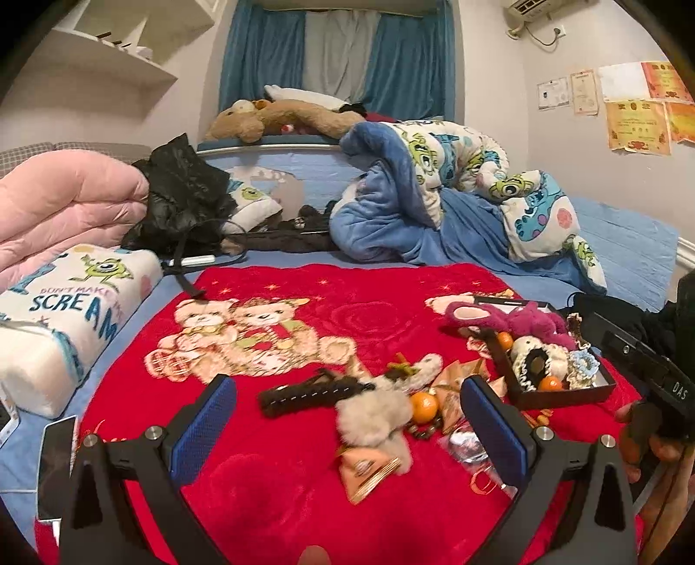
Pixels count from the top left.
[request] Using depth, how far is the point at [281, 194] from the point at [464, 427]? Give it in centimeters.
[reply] 132.0
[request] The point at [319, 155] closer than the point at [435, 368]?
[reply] no
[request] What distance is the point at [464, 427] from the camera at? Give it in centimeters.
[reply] 26.7
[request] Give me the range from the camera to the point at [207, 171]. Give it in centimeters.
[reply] 103.0
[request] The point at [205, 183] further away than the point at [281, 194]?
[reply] no
